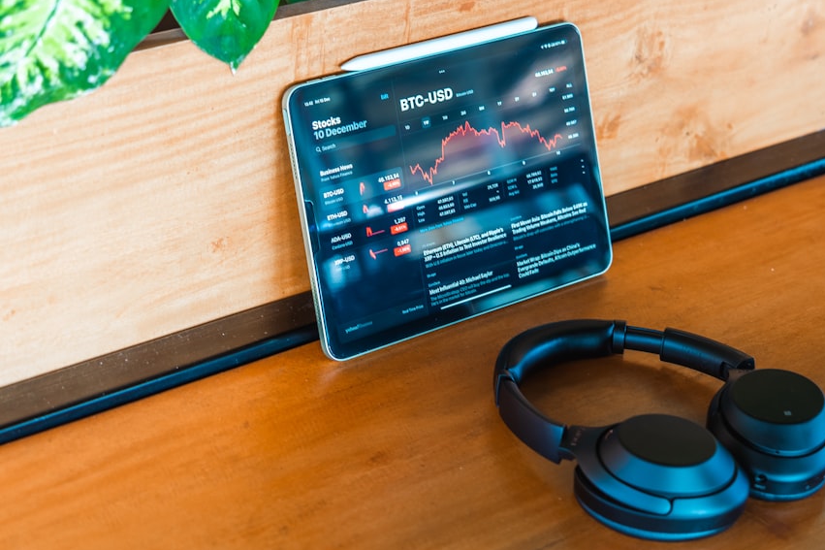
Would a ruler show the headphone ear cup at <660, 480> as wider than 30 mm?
yes
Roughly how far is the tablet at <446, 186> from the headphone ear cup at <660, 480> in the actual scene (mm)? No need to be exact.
281
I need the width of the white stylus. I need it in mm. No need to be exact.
9
